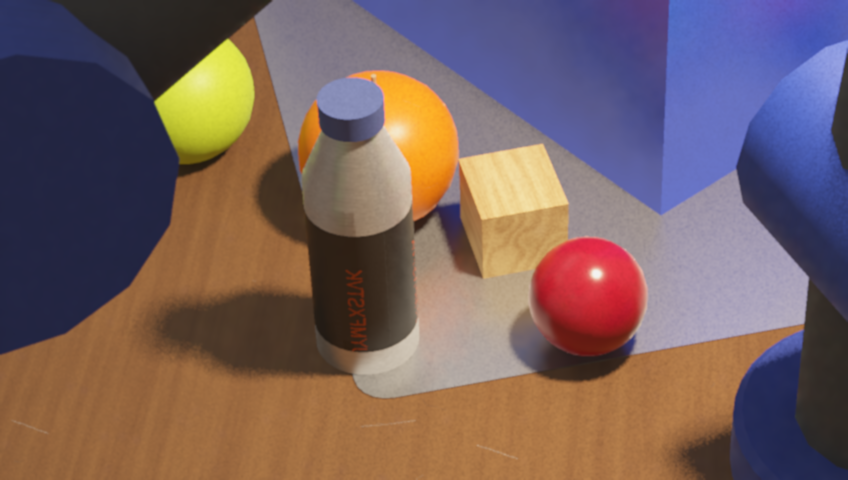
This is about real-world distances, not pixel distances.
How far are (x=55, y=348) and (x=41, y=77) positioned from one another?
1.849 feet

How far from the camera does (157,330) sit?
116.8 centimetres

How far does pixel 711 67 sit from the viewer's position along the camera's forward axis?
1178 millimetres

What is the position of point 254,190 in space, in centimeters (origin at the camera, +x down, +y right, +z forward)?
(-2.6, -8.9, 124.4)

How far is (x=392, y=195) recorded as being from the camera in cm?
107.4

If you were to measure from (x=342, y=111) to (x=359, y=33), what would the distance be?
0.972ft

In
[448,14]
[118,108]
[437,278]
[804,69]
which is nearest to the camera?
[118,108]

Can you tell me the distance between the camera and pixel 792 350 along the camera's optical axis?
1.09 meters

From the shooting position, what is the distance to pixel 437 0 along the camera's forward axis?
4.236ft

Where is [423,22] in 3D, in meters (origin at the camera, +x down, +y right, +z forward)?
(-0.120, 0.000, 1.314)

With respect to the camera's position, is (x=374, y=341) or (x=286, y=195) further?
(x=286, y=195)

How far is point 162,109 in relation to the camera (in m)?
1.22

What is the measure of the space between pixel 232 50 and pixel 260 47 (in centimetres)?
9.7

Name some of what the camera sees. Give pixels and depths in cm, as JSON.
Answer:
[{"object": "block", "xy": [512, 209], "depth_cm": 116.4}]

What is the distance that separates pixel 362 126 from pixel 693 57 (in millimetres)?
199

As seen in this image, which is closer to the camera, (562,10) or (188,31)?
(188,31)

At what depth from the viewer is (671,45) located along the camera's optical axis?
114.6cm

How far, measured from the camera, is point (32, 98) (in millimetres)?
614
